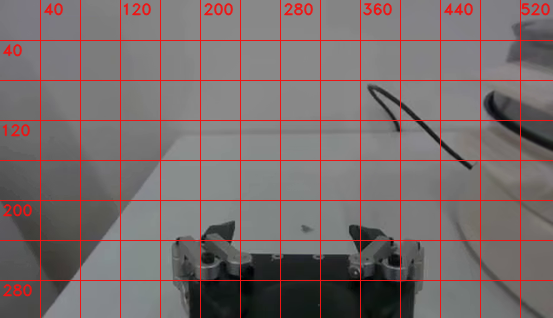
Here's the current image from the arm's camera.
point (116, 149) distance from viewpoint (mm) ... 599
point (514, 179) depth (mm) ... 212
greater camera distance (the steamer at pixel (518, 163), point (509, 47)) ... point (509, 47)
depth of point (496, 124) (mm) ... 260
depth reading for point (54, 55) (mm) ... 504
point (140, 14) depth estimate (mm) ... 473
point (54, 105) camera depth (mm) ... 551
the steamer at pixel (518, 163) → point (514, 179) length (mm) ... 18
